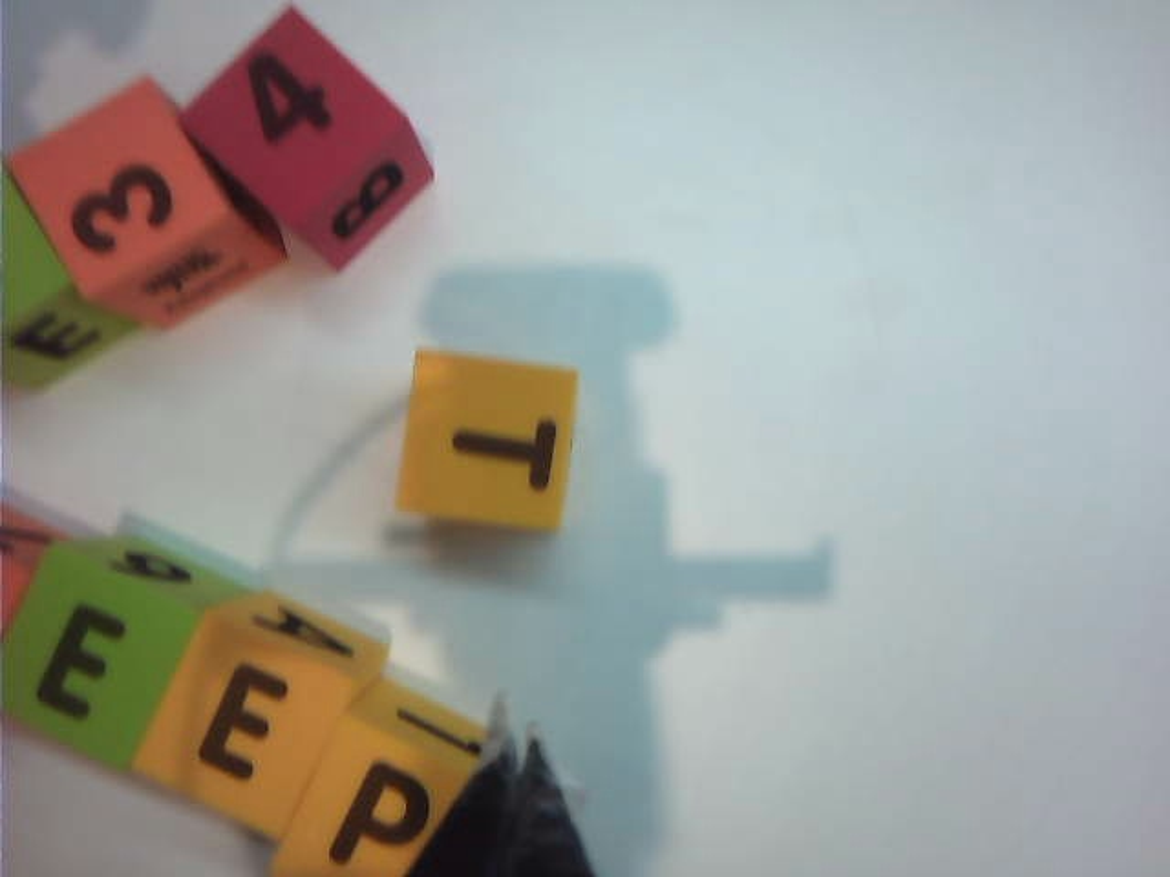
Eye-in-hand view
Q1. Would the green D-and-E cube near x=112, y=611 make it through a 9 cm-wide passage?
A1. yes

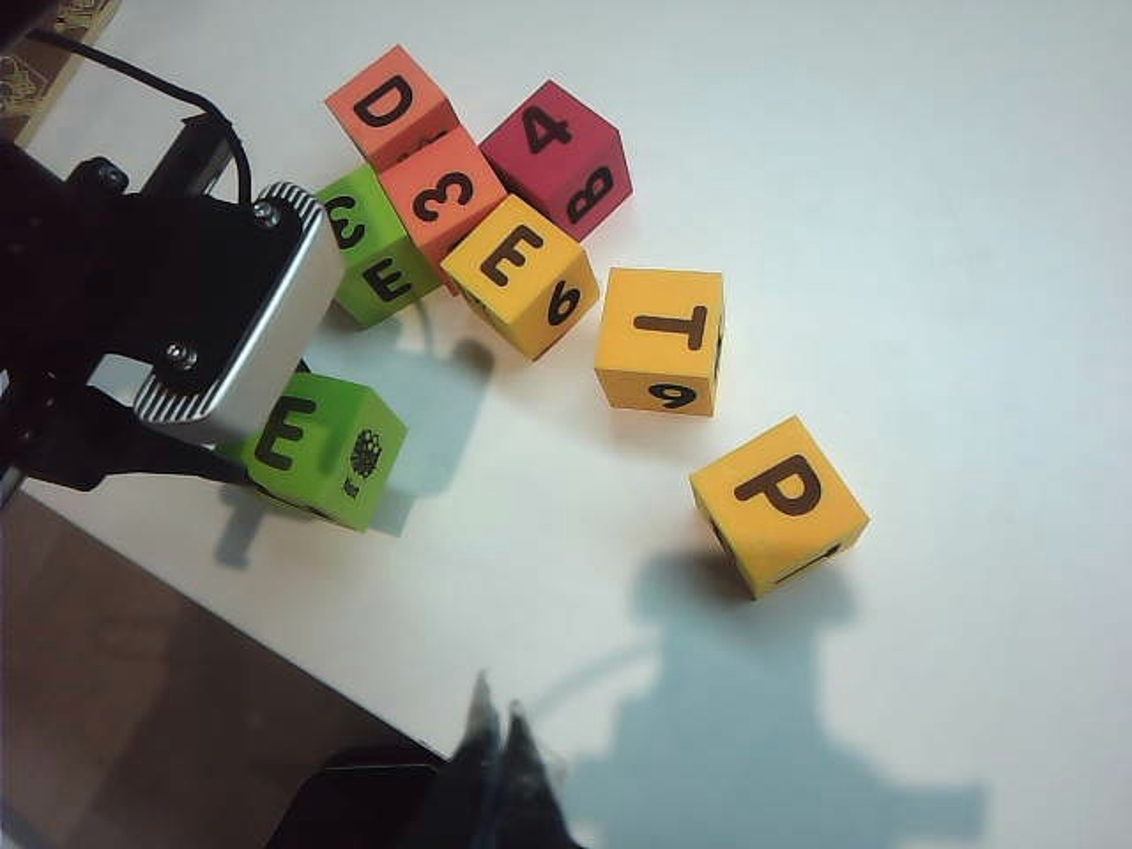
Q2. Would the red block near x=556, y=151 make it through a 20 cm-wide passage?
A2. yes

